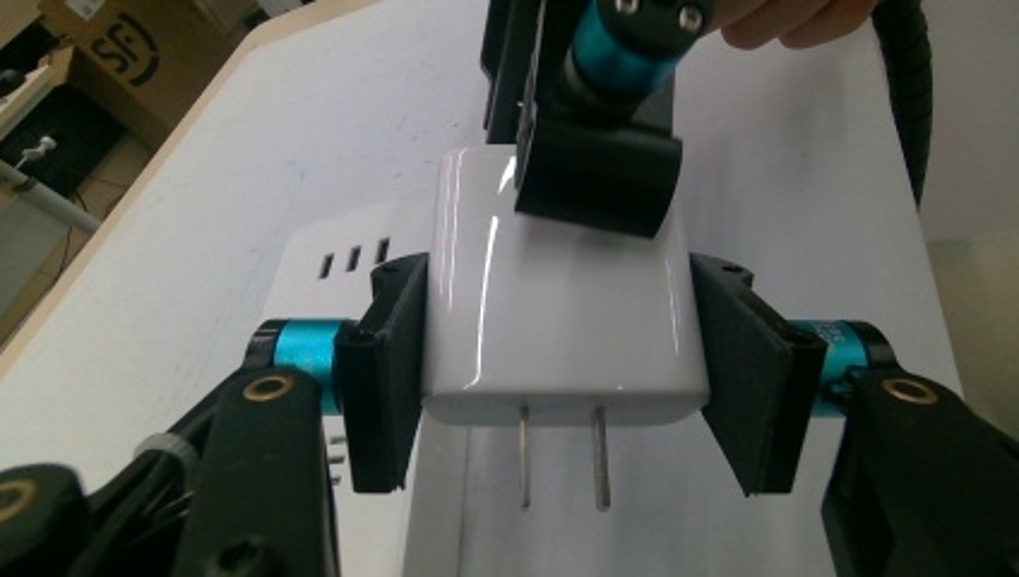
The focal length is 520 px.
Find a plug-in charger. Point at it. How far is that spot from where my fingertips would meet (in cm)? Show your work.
Where the fingertips would meet: pixel (554, 323), depth ≈ 11.4 cm
Plug-in charger: pixel (563, 330), depth ≈ 7.9 cm
Ahead = object depth - fingertip depth = 7.9 - 11.4 = -3.5 cm
Right of the fingertips ≈ -0.1 cm
Down from the fingertips ≈ -0.1 cm
Total distance = sqrt(ahead^2 + right^2 + down^2) = sqrt((-3.5)^2 + (-0.1)^2 + (-0.1)^2) = 3.5 cm
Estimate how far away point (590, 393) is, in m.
0.076
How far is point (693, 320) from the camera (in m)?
0.084
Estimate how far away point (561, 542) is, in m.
0.151
